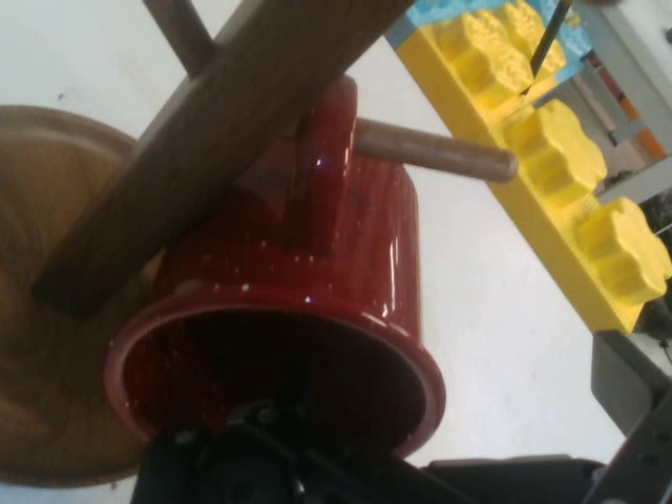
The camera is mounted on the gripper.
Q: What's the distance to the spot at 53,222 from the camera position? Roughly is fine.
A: 0.25 meters
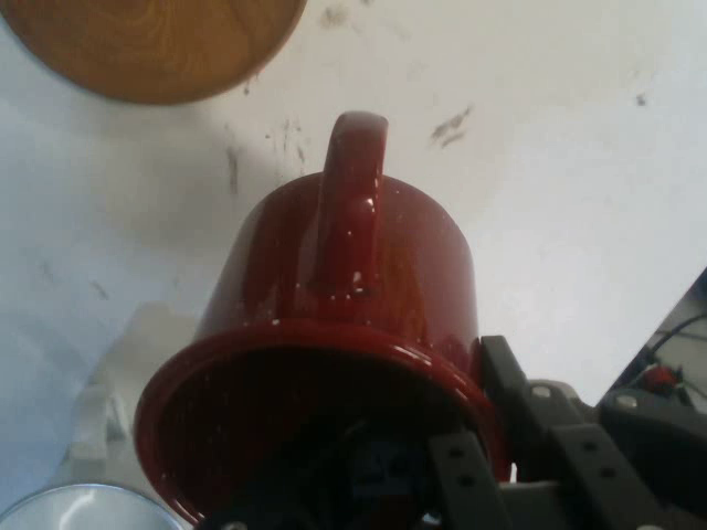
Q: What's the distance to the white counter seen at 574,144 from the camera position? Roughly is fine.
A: 0.35 meters
